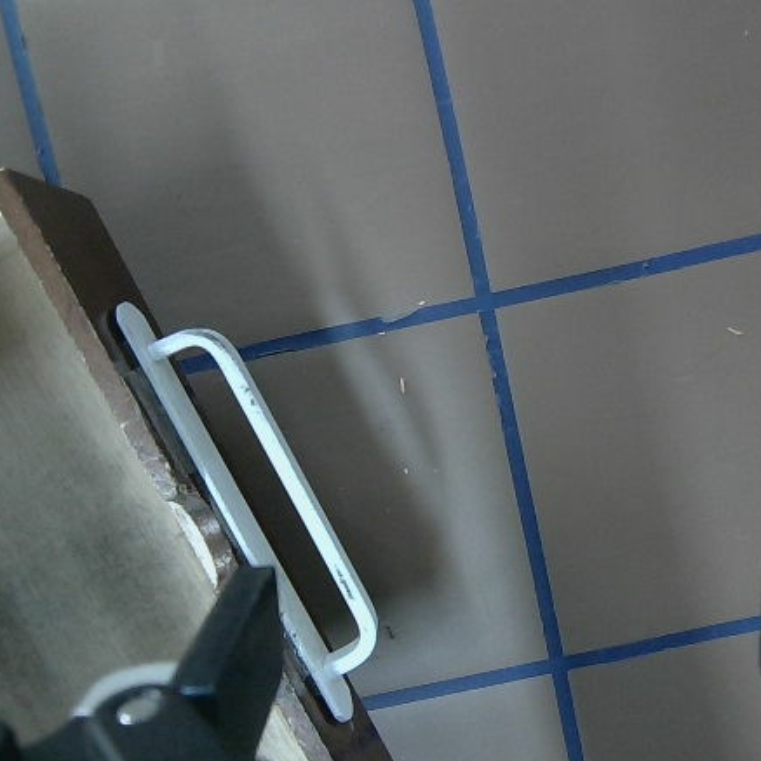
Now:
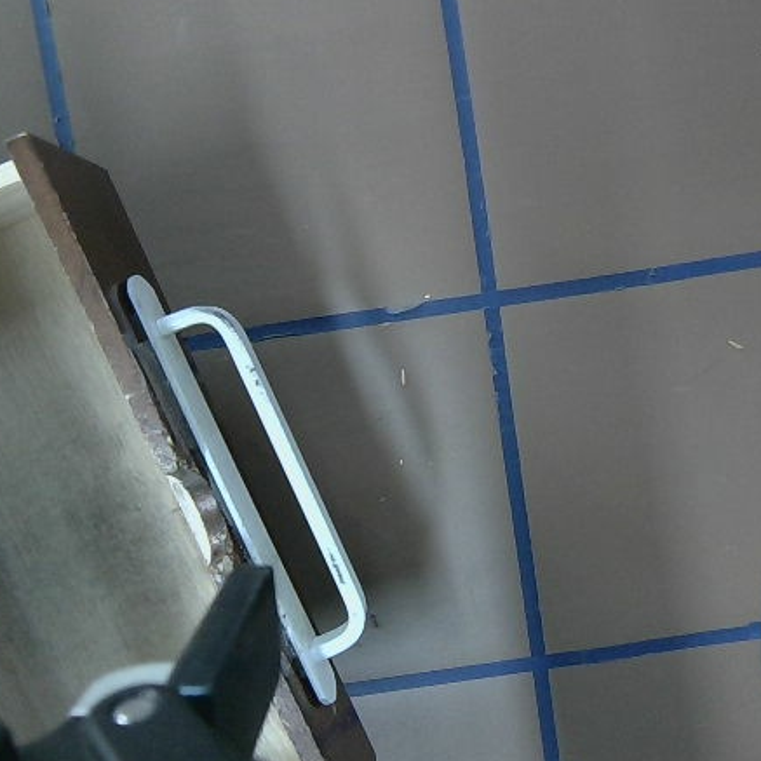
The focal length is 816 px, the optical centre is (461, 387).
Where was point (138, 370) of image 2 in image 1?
[131, 397]
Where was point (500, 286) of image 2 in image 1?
[494, 288]
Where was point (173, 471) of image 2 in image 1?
[173, 496]
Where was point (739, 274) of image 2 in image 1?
[733, 260]
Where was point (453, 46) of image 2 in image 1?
[430, 50]
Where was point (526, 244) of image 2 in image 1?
[517, 244]
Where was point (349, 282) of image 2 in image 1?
[342, 294]
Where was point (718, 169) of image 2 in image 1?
[705, 156]
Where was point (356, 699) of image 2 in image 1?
[374, 712]
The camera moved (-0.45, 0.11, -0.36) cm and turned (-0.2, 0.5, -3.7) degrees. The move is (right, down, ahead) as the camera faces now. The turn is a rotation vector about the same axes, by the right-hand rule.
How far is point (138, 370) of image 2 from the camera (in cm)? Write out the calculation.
In image 1: (131, 397)
Lens distortion: small
Corrected for the turn = (131, 397) rotated by (0.2, -0.5, 3.7) degrees = (123, 373)
Shift in x = 123 - 138 = -15 px
Pixels from centre = 123 - 461 = -338 px
Depth = (focal length * move right - pixels from centre * move ahead) / shift = (816 * (-0.45) - (-338) * (-0.36)) / (-15) = (-367.2 - 121.68) / (-15) = -488.88 / (-15) = 32.6 cm
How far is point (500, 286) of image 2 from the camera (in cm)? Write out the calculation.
In image 1: (494, 288)
Lens distortion: small
Corrected for the turn = (494, 288) rotated by (0.2, -0.5, 3.7) degrees = (493, 287)
Shift in x = 493 - 500 = -7 px, too small to triangulate
Depth by eye ≈ 49.3 cm
